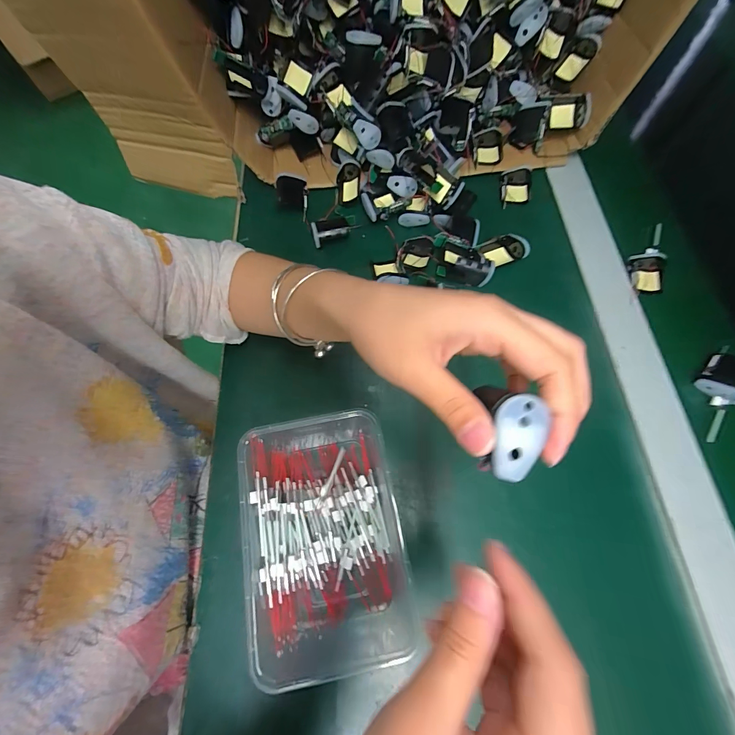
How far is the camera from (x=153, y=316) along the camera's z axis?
0.252m

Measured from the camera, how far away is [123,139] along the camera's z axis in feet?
1.404

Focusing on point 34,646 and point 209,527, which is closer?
point 34,646

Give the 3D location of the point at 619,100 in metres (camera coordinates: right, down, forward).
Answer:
(0.275, -0.292, 0.376)

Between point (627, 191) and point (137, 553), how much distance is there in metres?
1.030

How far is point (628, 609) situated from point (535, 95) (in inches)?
21.08

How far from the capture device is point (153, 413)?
0.252m

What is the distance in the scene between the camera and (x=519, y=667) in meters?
0.112

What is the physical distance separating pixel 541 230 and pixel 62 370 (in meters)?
0.470

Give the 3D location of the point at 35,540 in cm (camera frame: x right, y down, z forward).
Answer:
(-16.7, 8.7, 17.4)

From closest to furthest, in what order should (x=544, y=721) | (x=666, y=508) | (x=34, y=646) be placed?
(x=544, y=721), (x=34, y=646), (x=666, y=508)

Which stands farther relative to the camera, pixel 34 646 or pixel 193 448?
pixel 193 448

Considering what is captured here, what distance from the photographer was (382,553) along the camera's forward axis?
10.88 inches

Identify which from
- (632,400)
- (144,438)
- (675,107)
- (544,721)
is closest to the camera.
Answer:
(544,721)

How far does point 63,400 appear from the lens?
0.649 feet

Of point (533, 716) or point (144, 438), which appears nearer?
point (533, 716)

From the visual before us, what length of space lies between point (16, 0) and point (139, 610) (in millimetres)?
526

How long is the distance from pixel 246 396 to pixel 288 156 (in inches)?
12.73

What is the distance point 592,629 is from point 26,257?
18.32 inches

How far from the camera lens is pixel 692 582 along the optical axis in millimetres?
273

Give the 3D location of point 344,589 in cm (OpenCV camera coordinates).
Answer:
(-1.8, 17.8, 27.5)

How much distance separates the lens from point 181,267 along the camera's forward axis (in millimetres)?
262

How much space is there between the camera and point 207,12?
1.114ft
